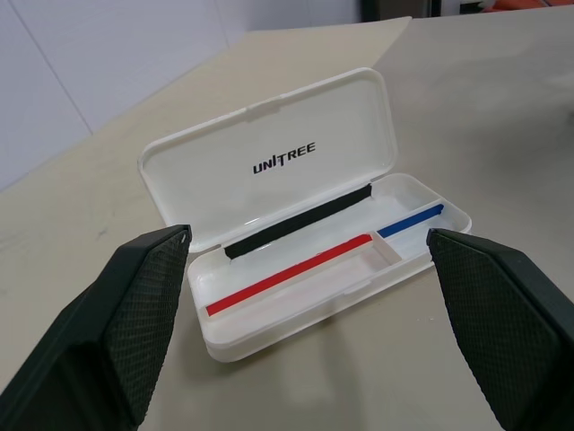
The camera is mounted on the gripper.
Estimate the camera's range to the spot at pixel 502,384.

approximately 7.0 cm

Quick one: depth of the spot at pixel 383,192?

approximately 28.7 cm

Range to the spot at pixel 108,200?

approximately 40.7 cm

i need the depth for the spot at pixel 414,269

approximately 22.5 cm

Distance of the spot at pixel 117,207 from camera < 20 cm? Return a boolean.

false

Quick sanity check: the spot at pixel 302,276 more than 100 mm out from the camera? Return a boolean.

true

